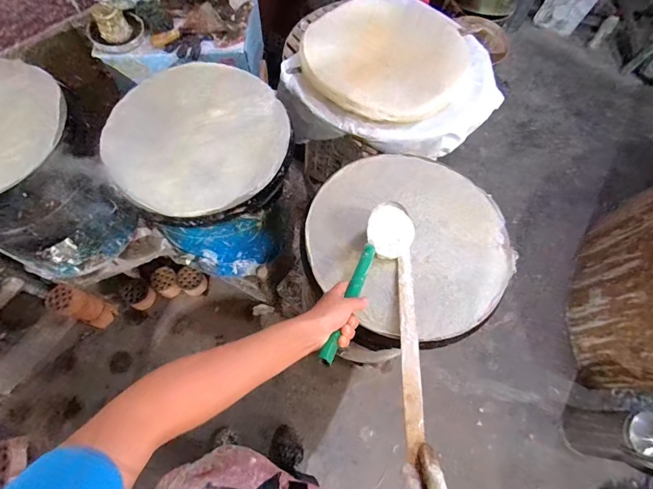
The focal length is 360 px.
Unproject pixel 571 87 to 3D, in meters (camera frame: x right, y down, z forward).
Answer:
(1.111, -0.711, 1.749)

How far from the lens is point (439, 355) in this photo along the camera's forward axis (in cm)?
138.0

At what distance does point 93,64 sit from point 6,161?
2.233ft

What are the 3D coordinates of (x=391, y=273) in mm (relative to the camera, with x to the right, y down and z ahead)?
(111, 51, 637)

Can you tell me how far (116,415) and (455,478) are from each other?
4.019 feet

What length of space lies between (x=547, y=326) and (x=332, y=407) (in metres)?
0.877

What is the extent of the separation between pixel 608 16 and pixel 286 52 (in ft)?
5.783

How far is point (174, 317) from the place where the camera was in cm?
132.5

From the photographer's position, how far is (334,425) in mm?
1220

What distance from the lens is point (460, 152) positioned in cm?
170.8

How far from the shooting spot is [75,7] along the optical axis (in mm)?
1012

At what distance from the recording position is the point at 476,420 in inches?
49.69

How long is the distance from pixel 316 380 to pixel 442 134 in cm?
92.0

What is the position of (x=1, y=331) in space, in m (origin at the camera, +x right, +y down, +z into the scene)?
(-0.968, 0.260, 1.019)

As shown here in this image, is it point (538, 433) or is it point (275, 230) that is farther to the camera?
point (538, 433)

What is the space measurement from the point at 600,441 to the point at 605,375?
0.729 feet

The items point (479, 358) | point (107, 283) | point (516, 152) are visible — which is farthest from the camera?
point (516, 152)

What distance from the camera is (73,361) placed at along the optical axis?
4.063ft

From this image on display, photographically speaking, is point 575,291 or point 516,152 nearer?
point 575,291

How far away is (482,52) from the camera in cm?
86.5

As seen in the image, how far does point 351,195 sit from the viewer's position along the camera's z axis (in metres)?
0.683

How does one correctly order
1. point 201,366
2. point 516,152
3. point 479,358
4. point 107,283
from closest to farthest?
point 201,366 < point 107,283 < point 479,358 < point 516,152
